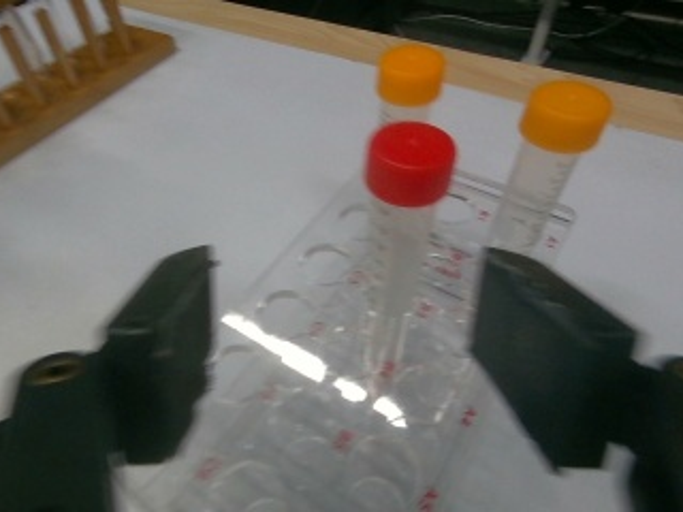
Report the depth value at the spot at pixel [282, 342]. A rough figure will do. ~0.14 meters
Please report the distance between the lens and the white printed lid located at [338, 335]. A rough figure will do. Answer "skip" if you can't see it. skip
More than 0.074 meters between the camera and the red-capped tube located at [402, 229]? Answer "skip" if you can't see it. Yes
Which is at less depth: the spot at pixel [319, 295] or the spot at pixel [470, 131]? The spot at pixel [319, 295]
